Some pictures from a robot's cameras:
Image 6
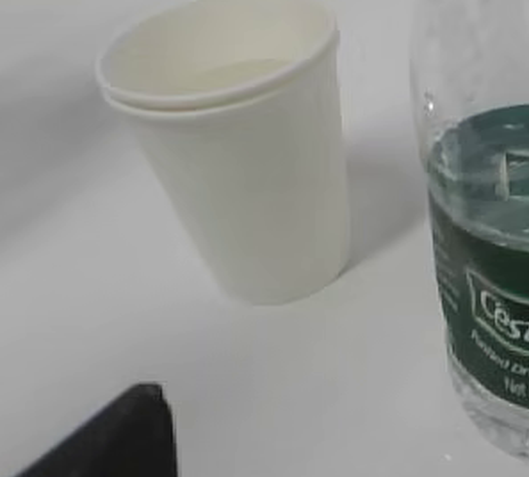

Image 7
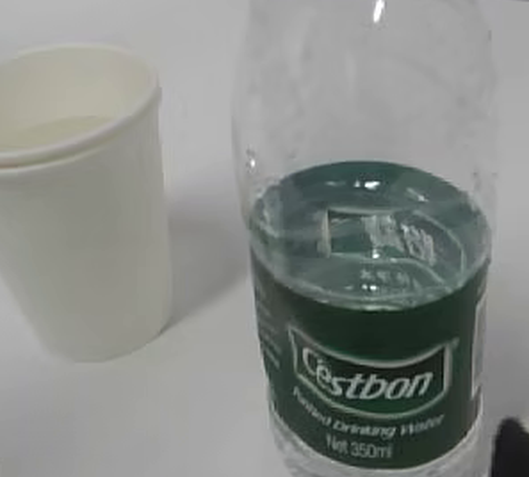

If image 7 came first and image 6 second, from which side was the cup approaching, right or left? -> left
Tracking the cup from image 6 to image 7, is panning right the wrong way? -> yes
